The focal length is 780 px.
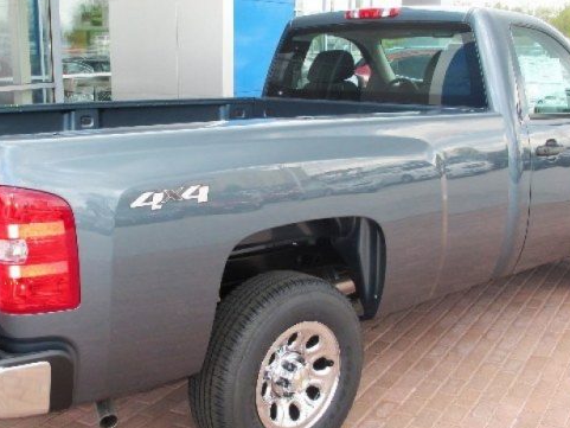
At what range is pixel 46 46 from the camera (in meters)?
8.77

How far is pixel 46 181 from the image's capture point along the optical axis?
2.39m

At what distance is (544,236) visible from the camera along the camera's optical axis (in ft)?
14.6

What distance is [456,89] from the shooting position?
4234 mm

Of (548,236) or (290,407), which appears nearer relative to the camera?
(290,407)

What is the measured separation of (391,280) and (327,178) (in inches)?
26.5

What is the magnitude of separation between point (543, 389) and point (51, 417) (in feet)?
8.22

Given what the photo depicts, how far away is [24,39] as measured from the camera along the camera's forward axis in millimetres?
8560

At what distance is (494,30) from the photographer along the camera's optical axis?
166 inches

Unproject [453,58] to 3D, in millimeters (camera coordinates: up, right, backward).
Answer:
(837, 904, -4251)

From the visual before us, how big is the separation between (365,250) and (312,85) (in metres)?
1.71

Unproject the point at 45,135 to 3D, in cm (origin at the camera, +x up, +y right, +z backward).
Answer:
(25, -77, -247)

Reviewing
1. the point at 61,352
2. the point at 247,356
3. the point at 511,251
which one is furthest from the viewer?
the point at 511,251

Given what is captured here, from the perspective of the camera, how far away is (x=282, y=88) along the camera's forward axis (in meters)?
5.09

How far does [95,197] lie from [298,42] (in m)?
2.83

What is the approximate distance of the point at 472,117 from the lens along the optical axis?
12.7 feet

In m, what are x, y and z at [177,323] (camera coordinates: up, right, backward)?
(-0.39, -0.38, -2.75)

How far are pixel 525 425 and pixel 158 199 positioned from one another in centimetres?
218

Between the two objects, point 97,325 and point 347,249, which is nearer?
point 97,325

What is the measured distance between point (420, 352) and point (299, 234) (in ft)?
5.14

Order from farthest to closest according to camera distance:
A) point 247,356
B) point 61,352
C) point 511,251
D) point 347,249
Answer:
point 511,251 > point 347,249 > point 247,356 > point 61,352

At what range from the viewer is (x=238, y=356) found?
2942 millimetres
